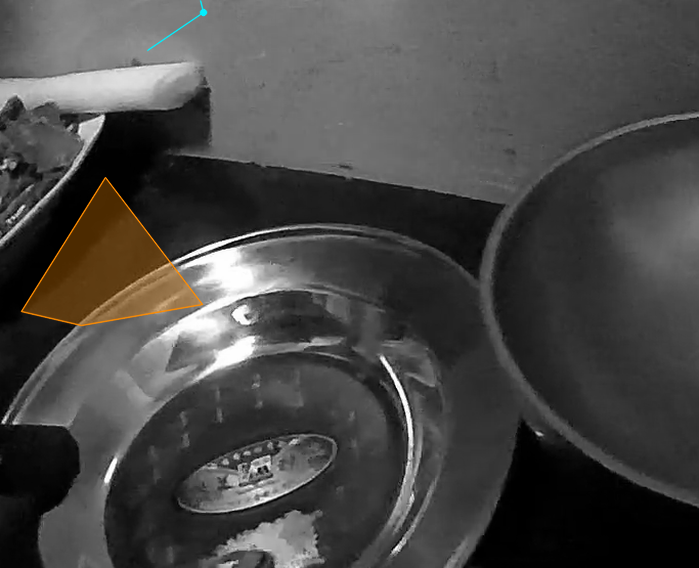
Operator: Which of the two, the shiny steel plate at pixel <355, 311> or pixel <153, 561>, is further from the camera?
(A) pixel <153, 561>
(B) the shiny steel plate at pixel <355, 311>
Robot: (B)
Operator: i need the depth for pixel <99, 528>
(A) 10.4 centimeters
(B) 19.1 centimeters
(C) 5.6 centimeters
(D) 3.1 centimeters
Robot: (B)
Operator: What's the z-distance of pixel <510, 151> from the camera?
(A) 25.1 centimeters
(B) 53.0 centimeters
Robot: (A)
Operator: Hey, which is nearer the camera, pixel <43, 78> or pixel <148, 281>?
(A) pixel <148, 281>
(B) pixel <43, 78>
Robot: (A)
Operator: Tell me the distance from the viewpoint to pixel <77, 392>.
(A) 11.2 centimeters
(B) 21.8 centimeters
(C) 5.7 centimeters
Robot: (B)
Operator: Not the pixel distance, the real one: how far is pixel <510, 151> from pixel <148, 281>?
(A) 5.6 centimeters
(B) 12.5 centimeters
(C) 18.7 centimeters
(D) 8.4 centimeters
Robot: (B)
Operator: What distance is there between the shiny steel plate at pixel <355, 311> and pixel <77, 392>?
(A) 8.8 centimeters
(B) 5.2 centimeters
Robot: (A)
